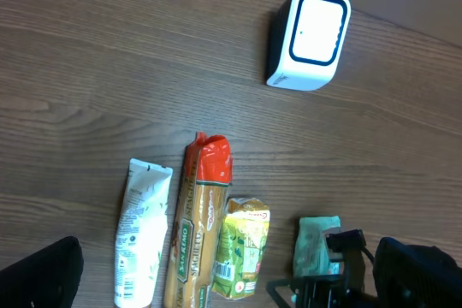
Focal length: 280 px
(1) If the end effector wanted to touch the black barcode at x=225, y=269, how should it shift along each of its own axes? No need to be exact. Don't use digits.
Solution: Two millimetres right; two hundred thirty-one millimetres down; one hundred ninety-eight millimetres forward
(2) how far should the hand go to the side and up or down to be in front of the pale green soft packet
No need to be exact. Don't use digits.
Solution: One hundred thirty-six millimetres right; two hundred sixty-five millimetres down
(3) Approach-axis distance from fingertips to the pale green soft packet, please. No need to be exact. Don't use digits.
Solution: Two hundred thirty-six millimetres
